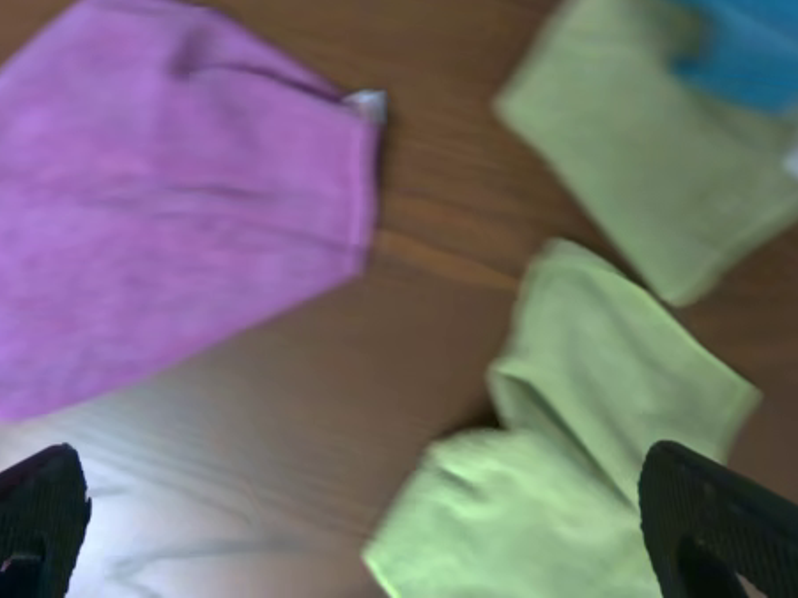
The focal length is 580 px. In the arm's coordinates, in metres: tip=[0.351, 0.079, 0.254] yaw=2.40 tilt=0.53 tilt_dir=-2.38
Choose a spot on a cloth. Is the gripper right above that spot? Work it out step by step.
Cloth: pixel (112, 280)
Where the gripper would land: (338, 377)
Offset right in the picture ≈ -0.140 m
Offset up in the picture ≈ 0.058 m
Picture right, in the arm's axes = (cos(yaw), sin(yaw)) = (cos(2.40), sin(2.40)) = (-0.737, 0.675)
Picture up, in the arm's axes = (-sin(yaw), cos(yaw)) = (-0.675, -0.737)
Move = offset right × picture right + offset up × picture up = -0.140 × (-0.737, 0.675) + 0.058 × (-0.675, -0.737) = (0.064, -0.137) m
Goal = tip + move = (0.351, 0.079) + (0.064, -0.137) = (0.415, -0.058) m
Length of the move = √(0.064² + (-0.137)²) = 0.151 m
Lined up (within 0.02 m)? 0.151 ≥ 0.02, so no
